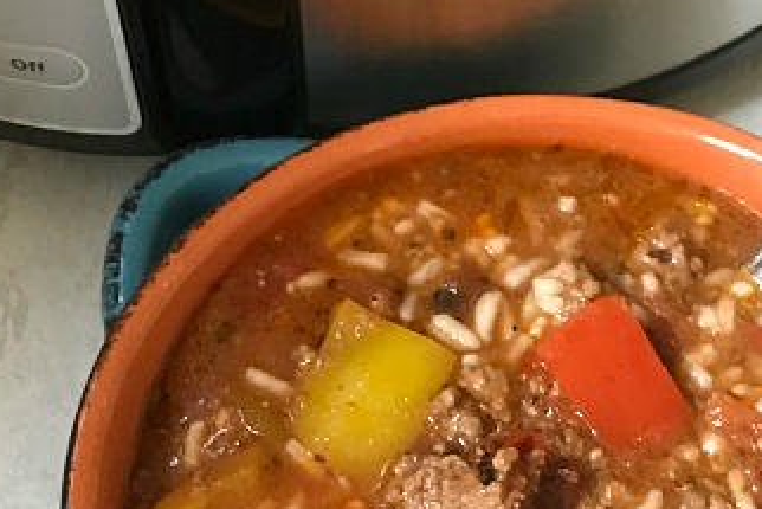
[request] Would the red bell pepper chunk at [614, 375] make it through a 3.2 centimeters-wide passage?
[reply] Yes
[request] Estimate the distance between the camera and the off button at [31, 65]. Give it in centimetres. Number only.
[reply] 47.5
